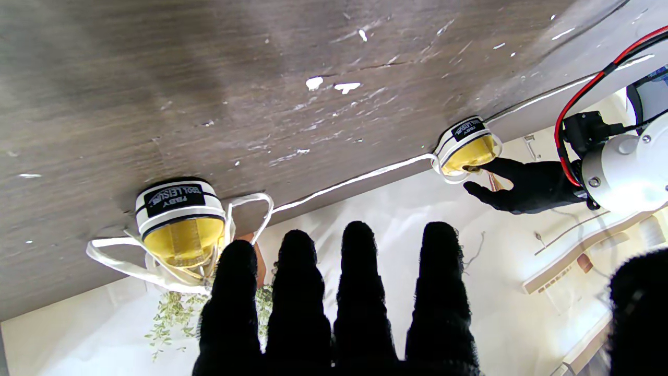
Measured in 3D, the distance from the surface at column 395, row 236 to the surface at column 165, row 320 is 18 in.
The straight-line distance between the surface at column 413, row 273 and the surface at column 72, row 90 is 24 in.
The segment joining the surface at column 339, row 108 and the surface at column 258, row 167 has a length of 4 in.
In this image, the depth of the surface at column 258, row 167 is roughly 11 in.
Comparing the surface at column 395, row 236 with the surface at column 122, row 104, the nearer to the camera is the surface at column 122, row 104.
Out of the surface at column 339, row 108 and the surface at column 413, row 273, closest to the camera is the surface at column 339, row 108.
